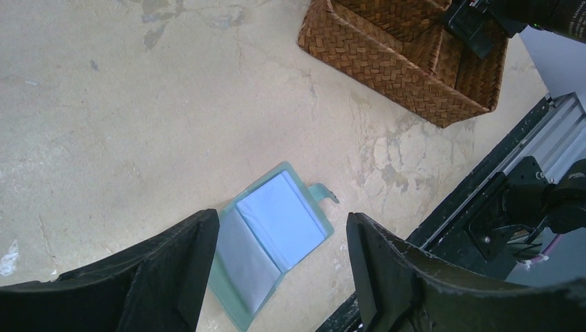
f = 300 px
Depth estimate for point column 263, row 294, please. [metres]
Estimated at 0.32 metres.
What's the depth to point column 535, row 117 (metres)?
Close to 0.54 metres.
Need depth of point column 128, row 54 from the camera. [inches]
I'd say 12 inches.
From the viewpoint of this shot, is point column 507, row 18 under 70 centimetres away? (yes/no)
Yes
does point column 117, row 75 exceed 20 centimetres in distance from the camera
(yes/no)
Yes
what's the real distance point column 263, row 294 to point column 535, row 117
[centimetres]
About 57 centimetres.
